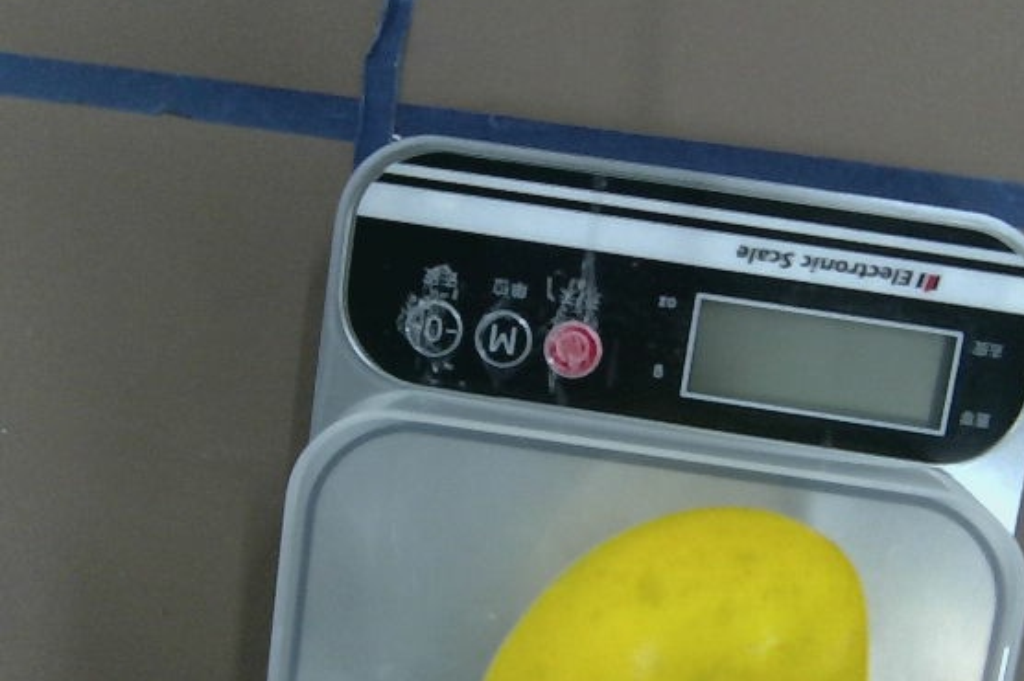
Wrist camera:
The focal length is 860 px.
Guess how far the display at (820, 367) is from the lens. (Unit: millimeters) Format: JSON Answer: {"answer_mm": 176}
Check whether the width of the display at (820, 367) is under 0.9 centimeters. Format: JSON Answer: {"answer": false}
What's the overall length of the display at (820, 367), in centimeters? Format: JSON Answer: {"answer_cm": 5.5}
